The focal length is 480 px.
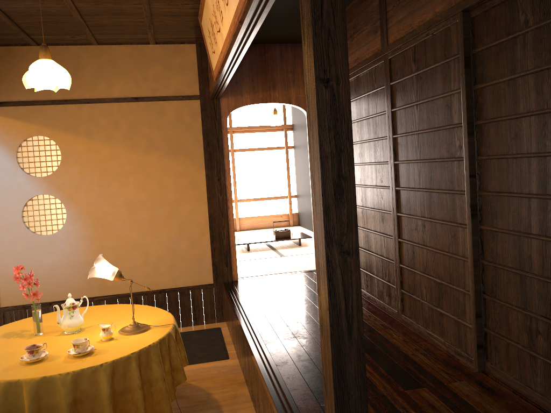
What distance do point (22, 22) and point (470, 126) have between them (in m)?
3.73

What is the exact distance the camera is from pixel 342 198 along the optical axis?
1.39 meters

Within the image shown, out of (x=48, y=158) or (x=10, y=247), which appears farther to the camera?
(x=48, y=158)

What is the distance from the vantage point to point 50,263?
4.88 meters

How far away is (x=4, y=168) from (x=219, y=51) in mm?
2705

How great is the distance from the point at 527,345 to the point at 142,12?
3.68 metres

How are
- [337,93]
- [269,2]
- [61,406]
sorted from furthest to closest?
[61,406] > [269,2] > [337,93]

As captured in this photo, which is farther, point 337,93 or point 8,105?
point 8,105

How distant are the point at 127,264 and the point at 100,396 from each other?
8.65 ft

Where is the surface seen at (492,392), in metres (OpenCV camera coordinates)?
(1.11, 1.03, 2.44)

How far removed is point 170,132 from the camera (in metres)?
5.07

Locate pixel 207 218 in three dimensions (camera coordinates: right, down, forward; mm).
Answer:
(-740, 276, 5186)

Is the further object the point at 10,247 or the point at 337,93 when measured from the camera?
the point at 10,247

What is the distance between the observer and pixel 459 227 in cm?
277

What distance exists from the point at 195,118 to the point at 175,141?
0.32 metres

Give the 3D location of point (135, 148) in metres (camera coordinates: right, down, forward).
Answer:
(-1.47, -0.47, 5.01)

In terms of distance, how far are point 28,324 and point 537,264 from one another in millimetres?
3171

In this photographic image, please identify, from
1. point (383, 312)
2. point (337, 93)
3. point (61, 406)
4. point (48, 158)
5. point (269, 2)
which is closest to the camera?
point (337, 93)

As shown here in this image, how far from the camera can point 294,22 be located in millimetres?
4545

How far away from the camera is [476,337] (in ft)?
8.77

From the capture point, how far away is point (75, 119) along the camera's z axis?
16.0 ft

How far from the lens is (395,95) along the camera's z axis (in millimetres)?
3459

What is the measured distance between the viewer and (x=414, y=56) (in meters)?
3.15
